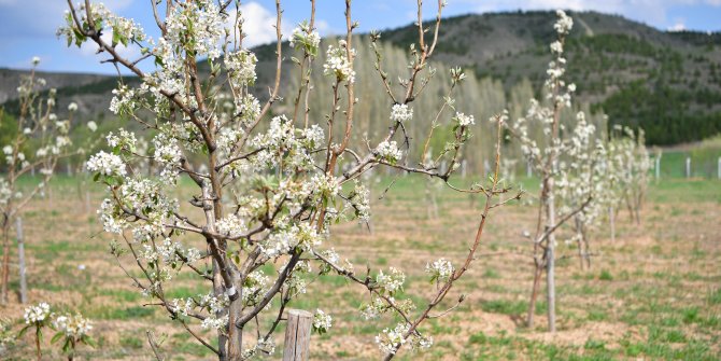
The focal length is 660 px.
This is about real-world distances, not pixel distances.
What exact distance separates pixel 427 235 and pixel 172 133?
53.6ft

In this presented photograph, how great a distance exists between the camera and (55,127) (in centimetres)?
1020

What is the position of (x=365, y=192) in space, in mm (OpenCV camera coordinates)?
(22, 54, 3049)

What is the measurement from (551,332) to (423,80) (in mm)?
6372

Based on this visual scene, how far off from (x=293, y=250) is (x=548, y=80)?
6735 millimetres

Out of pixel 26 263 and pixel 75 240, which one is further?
pixel 75 240

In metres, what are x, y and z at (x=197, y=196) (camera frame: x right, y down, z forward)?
(-0.73, 0.07, 2.97)

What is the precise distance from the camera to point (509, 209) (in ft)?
88.0

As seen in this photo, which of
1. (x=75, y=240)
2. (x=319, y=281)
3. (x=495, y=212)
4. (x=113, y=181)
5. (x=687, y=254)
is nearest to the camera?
(x=113, y=181)

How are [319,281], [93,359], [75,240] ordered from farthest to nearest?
[75,240] > [319,281] > [93,359]

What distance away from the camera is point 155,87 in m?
2.64

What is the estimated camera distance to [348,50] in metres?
2.88

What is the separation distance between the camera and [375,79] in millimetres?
47938

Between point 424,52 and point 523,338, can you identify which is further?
point 523,338

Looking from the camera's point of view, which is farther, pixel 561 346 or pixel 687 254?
pixel 687 254

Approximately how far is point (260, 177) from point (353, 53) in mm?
1082

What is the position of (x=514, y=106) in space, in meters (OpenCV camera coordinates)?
(12.88, -6.19, 55.41)

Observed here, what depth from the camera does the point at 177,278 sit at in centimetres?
1259

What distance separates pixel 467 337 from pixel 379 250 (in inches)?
307

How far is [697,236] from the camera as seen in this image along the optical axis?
17719 millimetres

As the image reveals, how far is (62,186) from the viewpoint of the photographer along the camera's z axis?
37.7 meters

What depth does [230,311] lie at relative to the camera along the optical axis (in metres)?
2.96

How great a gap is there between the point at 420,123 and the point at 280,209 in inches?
2066
